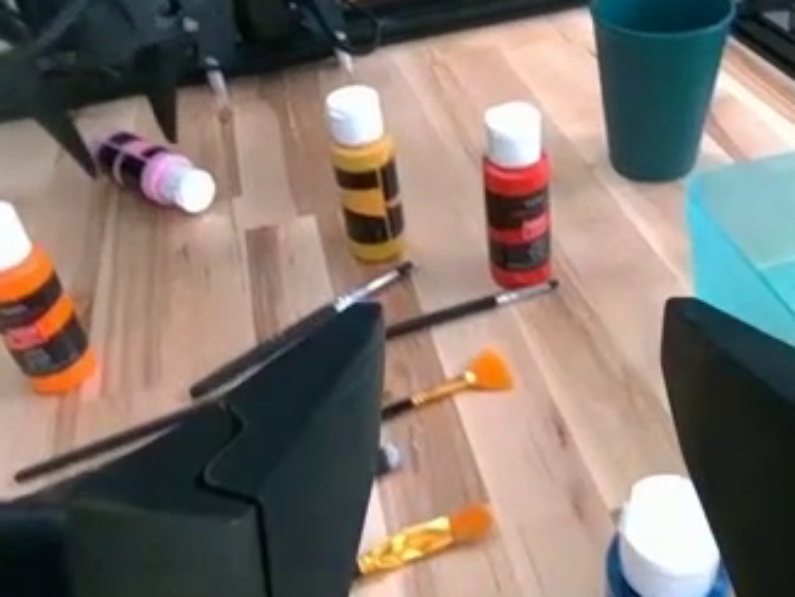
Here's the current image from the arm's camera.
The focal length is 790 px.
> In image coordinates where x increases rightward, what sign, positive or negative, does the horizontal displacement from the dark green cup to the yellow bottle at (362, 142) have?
Negative.
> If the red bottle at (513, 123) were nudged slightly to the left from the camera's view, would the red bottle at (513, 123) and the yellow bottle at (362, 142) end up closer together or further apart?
Closer together.
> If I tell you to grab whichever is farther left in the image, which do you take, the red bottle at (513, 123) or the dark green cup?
The red bottle.
